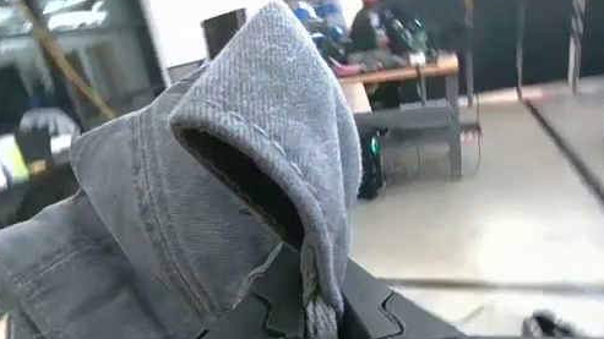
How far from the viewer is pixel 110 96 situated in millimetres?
4408

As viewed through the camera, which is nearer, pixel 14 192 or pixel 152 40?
pixel 14 192

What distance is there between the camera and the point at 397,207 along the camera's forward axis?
272.3 cm

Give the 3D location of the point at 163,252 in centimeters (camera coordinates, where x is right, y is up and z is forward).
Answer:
(-5.5, -3.3, 15.4)

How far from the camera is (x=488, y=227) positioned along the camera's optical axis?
2319 millimetres

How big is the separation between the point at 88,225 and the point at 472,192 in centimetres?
288.5

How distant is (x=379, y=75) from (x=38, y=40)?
127.85 inches

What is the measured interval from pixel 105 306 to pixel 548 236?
242.3 centimetres

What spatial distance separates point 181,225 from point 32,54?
447.6 cm

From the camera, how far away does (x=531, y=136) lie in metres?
3.588

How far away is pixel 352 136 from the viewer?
0.378ft

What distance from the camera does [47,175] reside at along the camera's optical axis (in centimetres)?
231.8

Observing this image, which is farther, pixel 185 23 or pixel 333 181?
pixel 185 23

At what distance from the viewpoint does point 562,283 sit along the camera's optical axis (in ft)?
5.866

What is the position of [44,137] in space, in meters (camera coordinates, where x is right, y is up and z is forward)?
(-1.689, 0.210, 2.505)

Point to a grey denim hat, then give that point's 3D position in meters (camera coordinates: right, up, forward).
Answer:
(197, 209), at (-0.040, -0.016, 0.151)

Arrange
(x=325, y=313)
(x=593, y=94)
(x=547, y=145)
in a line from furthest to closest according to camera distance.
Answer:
1. (x=593, y=94)
2. (x=547, y=145)
3. (x=325, y=313)

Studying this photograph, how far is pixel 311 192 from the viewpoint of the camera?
0.285 ft
